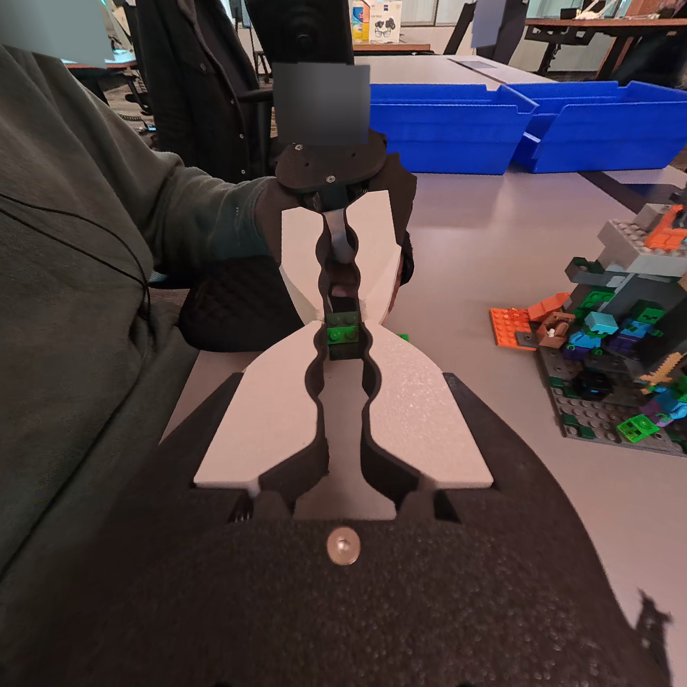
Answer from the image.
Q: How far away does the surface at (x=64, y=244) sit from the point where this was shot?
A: Looks like 7.1 inches.
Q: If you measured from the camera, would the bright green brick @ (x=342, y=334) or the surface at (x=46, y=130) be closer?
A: the bright green brick @ (x=342, y=334)
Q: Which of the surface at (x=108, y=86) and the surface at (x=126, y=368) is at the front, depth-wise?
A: I'd say the surface at (x=126, y=368).
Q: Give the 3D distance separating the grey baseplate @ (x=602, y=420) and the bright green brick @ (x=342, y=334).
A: Approximately 8.1 inches.
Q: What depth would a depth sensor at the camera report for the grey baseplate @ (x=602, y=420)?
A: Roughly 8.1 inches.
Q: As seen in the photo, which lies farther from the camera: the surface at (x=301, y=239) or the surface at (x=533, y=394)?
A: The farther one is the surface at (x=533, y=394).
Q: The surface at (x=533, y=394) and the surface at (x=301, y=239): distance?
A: 8.2 inches or so.
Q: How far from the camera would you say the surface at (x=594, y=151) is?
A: About 20.1 inches.
